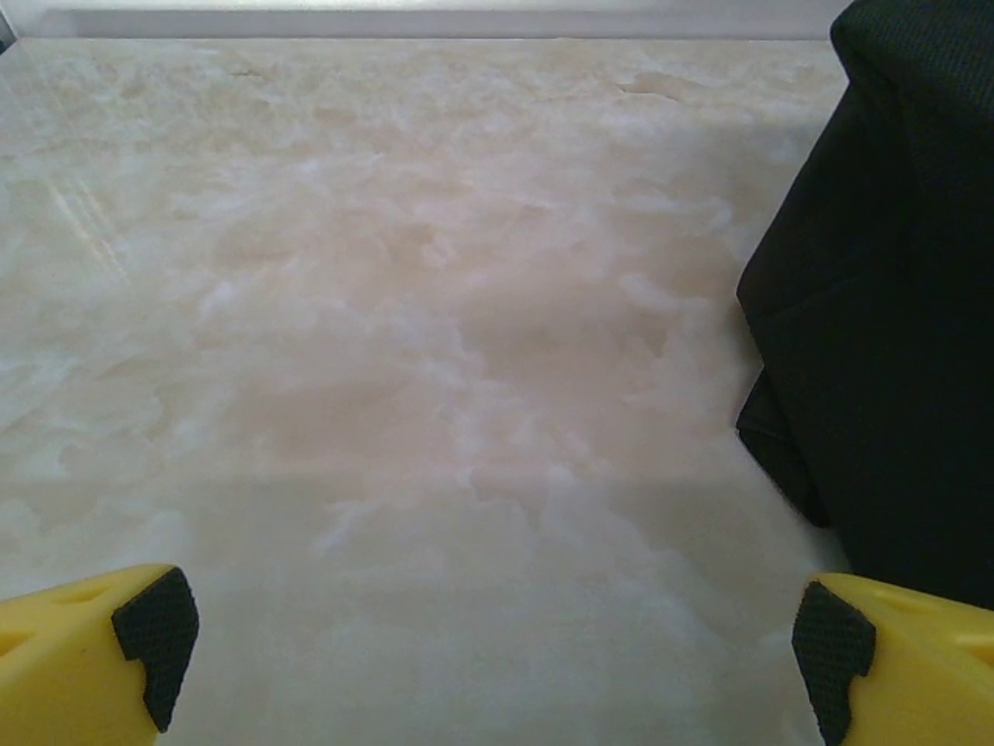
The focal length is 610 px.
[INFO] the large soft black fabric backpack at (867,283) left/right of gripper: Right
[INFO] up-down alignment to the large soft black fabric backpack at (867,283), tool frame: Up: 1.1 in
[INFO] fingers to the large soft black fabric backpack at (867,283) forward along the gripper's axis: 2.8 in
